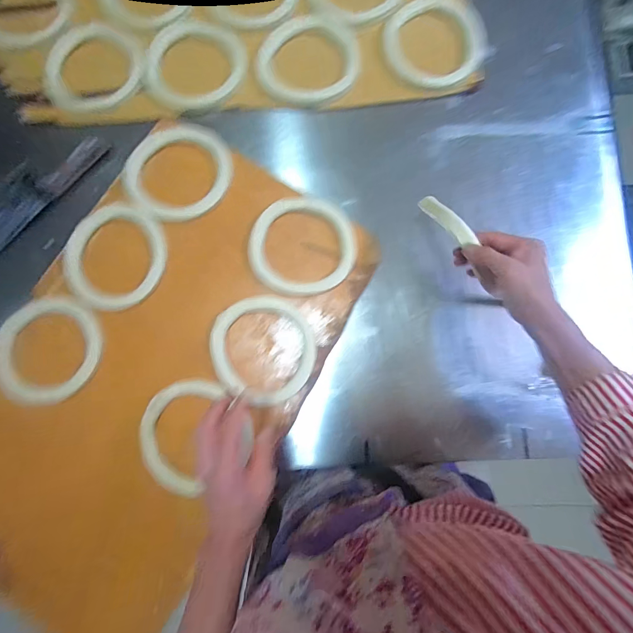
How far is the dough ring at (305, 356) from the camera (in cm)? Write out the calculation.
Endpoints: (263, 295), (262, 406)
Real size ≈ 16.2 cm
Size in the image = √((263 - 262)² + (406 - 295)²) = 111 px
Focal length ≈ 330 px
Depth = focal length · real size / size in the image = 330 · 16.2 / 111 = 48.2 cm
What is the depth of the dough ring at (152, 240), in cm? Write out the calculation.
Endpoints: (114, 203), (114, 311)
Real size ≈ 16.3 cm
Size in the image = 311 - 203 = 108 px
Depth = focal length · real size / size in the image = 330 · 16.3 / 108 = 49.8 cm
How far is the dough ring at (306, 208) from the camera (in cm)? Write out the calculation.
Endpoints: (247, 246), (357, 246)
Real size ≈ 16.7 cm
Size in the image = 357 - 247 = 110 px
Depth = focal length · real size / size in the image = 330 · 16.7 / 110 = 50.1 cm
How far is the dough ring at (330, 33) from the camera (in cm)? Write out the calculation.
Endpoints: (255, 62), (360, 61)
Real size ≈ 17.2 cm
Size in the image = √((360 - 255)² + (62 - 61)²) = 105 px
Depth = focal length · real size / size in the image = 330 · 17.2 / 105 = 54.1 cm
